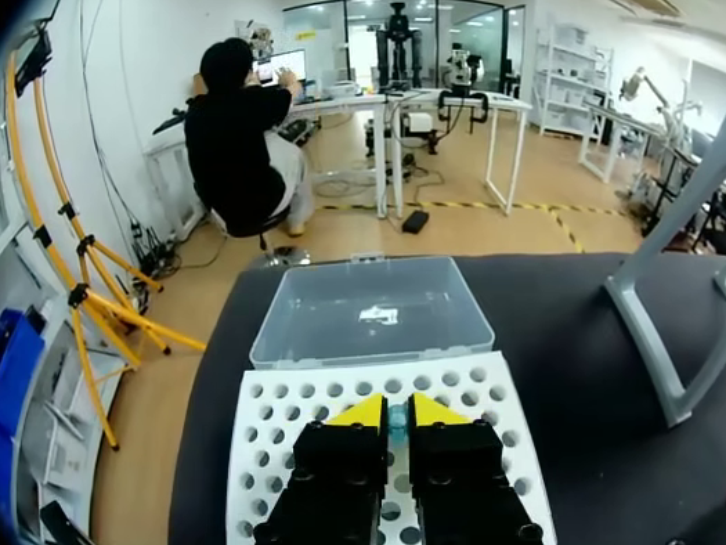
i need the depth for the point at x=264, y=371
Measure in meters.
0.134 meters
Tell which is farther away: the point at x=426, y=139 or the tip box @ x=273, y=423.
the point at x=426, y=139
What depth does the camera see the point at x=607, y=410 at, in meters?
0.141 meters
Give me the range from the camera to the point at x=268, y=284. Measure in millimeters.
286 millimeters
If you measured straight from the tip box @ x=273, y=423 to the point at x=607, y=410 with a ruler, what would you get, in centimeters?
22.2 centimeters
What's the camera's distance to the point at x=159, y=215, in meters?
1.869 meters
